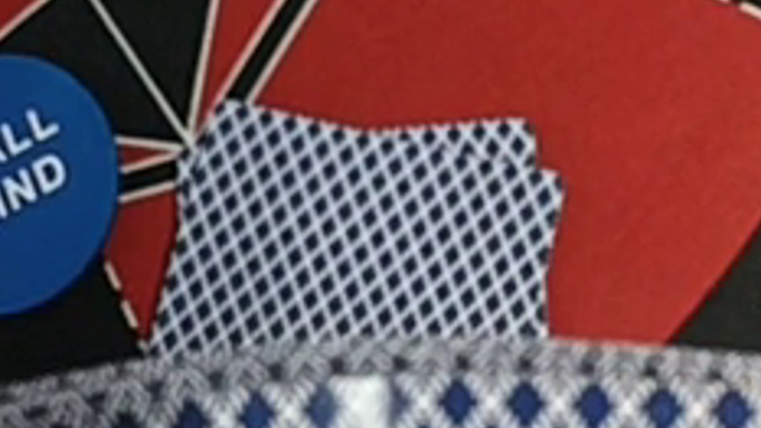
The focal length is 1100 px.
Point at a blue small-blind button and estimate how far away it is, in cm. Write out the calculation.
Position in the image: (1, 181)
Endpoints: (1, 57), (1, 315)
Span in pixels = 315 − 57 = 258 px
Physical span ≈ 4.8 cm
Depth = focal length × physical span ÷ span in pixels = 1100 × 4.8 ÷ 258 = 20.5 cm
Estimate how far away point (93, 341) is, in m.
0.189
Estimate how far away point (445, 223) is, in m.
0.183
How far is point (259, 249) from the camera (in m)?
0.185
